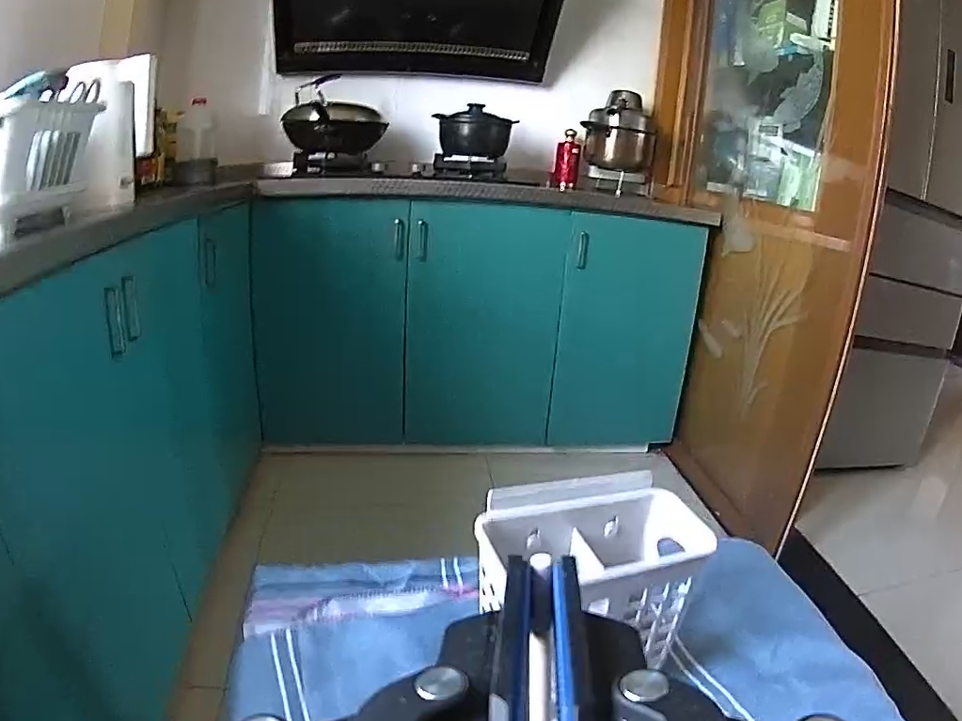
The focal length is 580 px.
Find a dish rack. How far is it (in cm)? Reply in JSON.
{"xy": [644, 525], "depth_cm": 41.8}
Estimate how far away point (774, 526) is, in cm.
133.7
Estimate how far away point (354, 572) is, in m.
0.513
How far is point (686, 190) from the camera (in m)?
1.783
